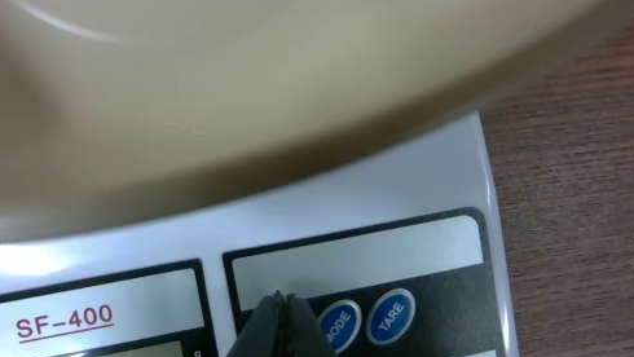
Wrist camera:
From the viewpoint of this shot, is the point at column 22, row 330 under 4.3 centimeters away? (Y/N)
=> N
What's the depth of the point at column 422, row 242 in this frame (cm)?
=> 11.0 centimeters
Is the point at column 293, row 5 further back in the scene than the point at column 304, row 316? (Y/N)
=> Y
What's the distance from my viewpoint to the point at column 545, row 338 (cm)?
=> 13.7 centimeters
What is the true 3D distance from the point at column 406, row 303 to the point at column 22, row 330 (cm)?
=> 9.3 centimeters
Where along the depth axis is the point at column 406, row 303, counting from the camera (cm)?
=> 10.9 centimeters
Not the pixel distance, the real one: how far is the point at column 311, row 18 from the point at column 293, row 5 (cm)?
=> 0.6 centimeters
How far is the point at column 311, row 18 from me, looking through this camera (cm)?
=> 11.7 centimeters
